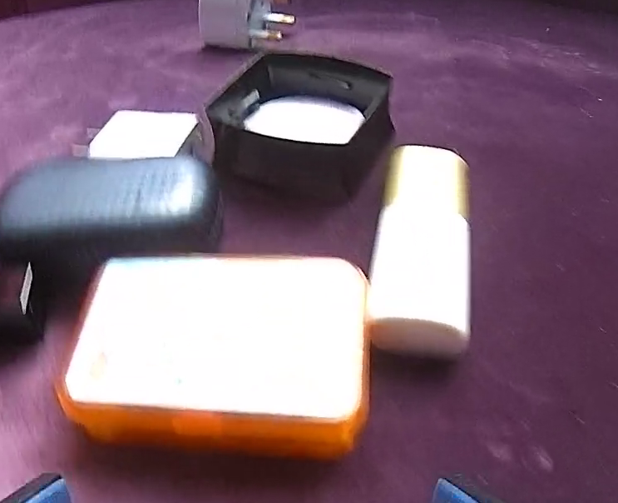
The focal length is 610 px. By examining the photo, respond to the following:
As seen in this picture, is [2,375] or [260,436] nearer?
[260,436]

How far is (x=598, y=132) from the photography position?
0.883 ft

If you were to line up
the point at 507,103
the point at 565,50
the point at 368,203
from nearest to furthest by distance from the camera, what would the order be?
the point at 368,203
the point at 507,103
the point at 565,50

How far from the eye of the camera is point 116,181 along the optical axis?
212 millimetres

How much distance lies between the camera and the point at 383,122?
24.9cm

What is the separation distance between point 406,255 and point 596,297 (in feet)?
0.235

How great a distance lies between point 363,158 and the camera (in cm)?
24.0

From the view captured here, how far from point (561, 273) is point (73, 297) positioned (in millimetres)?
173

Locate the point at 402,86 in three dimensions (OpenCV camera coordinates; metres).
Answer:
(0.046, -0.081, 0.297)

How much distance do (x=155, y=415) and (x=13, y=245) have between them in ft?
0.294

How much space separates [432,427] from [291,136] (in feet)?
0.387

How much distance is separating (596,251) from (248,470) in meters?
0.148

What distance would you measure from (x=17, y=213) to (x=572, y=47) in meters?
0.305

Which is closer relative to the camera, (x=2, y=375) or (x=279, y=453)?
(x=279, y=453)

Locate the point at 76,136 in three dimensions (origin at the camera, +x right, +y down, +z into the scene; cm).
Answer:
(-10.9, -5.7, 28.3)

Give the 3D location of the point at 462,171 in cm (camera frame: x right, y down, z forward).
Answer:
(5.7, -3.0, 22.8)

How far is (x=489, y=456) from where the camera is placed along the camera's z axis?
16.5 centimetres

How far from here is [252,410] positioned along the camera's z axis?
151 mm

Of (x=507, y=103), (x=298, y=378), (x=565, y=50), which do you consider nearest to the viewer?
(x=298, y=378)

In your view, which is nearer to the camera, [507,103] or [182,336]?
[182,336]

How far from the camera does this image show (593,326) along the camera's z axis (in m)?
0.194

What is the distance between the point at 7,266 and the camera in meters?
0.203

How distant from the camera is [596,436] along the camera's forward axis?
167 millimetres
